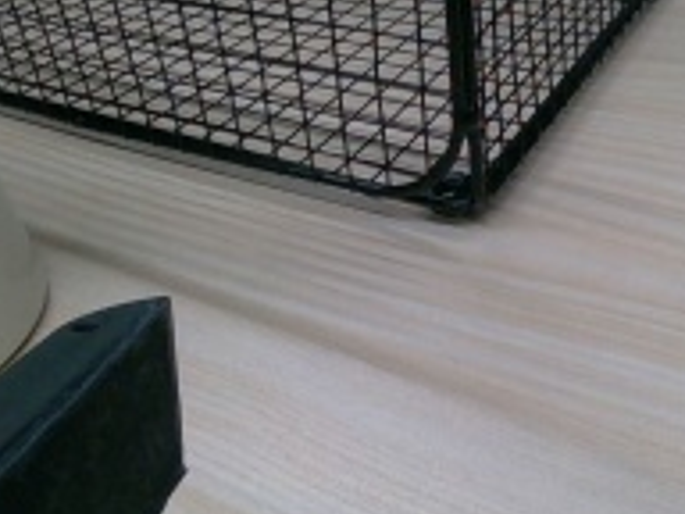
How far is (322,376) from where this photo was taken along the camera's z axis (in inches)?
7.27

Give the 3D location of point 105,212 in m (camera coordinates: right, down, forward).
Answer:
(-0.073, -0.014, 0.255)

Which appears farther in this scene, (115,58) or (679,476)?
(115,58)

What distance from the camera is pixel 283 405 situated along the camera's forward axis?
0.588 feet

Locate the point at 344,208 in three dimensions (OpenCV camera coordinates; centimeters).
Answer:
(0.1, -1.4, 23.7)

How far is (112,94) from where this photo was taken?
1.051ft

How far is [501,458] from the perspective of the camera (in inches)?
6.22

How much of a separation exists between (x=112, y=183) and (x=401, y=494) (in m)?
0.160

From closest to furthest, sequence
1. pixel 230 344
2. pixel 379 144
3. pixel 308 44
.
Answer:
1. pixel 230 344
2. pixel 379 144
3. pixel 308 44

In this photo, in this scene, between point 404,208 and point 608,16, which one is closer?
point 404,208

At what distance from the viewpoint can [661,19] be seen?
1.026ft

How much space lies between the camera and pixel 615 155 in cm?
23.9

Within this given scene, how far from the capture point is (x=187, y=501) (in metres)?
0.163

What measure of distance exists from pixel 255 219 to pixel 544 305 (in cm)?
9.4

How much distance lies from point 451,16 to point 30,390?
134 millimetres

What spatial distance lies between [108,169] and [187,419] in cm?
12.4

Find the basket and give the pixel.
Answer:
[290,8]

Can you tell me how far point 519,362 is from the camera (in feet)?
0.583
